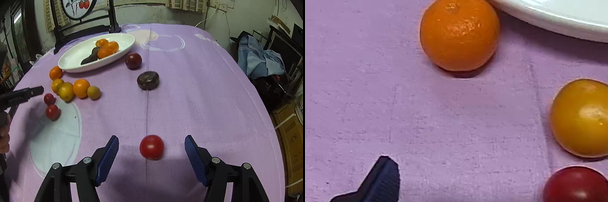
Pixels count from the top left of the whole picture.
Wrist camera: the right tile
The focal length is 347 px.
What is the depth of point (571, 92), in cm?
15.8
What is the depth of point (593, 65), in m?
0.205
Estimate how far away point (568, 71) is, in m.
0.202
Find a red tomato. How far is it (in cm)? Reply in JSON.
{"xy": [577, 196], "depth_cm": 13.5}
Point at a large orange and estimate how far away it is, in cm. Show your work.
Location: (458, 31)
Edge pixels: (420, 25), (498, 39)
Size in the image = √((498 - 420)² + (39 - 25)²) = 79 px
Real size ≈ 4.4 cm
Distance = focal length × real size / size in the image = 347 × 4.4 / 79 = 19.3 cm
